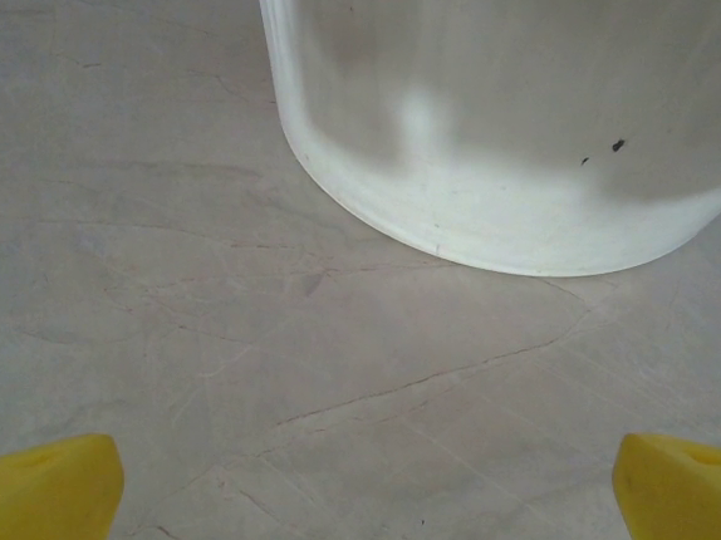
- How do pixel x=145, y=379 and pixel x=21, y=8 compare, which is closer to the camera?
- pixel x=145, y=379
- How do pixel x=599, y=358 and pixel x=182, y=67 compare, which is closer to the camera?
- pixel x=599, y=358
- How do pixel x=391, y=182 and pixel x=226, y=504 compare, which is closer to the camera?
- pixel x=226, y=504
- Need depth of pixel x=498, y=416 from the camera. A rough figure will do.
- approx. 15 cm
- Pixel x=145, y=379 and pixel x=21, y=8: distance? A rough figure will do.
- approx. 26 cm
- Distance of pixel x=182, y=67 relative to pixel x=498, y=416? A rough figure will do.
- approx. 23 cm
